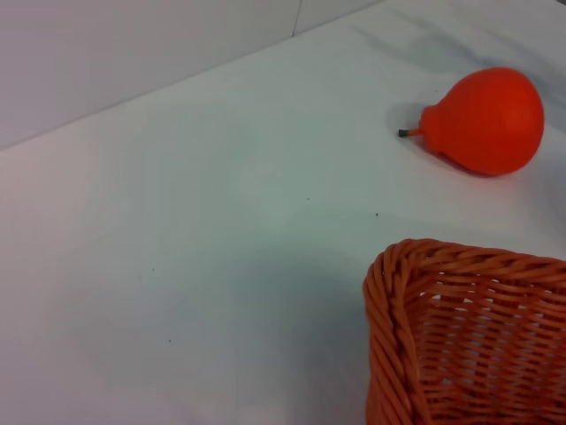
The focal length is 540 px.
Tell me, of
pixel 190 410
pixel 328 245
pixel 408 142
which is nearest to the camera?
pixel 190 410

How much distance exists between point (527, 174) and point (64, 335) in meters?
0.387

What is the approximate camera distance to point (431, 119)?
44.4 cm

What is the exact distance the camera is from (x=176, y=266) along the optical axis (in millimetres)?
328

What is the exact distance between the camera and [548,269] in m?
0.275

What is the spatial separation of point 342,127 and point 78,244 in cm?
24.2

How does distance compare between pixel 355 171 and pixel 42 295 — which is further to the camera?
pixel 355 171

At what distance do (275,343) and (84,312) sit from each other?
0.106m

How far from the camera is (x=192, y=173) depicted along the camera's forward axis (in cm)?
38.5

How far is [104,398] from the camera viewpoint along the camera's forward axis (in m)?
0.266

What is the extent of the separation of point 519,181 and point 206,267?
0.286 meters

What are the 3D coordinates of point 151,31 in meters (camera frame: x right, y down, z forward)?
(-0.089, -0.131, 0.387)

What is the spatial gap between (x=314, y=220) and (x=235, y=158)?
79 millimetres

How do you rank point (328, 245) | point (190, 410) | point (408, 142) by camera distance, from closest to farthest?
point (190, 410), point (328, 245), point (408, 142)

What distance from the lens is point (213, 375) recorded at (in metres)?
0.284

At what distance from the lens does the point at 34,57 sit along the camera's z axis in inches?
12.97

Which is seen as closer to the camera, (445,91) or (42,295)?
(42,295)

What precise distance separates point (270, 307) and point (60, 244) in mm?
130

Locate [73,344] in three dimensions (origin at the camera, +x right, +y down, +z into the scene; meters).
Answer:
(-0.105, 0.067, 0.281)

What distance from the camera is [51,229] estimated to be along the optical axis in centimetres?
32.8

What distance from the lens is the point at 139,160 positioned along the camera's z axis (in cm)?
38.4

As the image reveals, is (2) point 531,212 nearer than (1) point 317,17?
Yes

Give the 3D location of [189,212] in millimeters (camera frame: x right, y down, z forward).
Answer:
(-58, -2, 360)
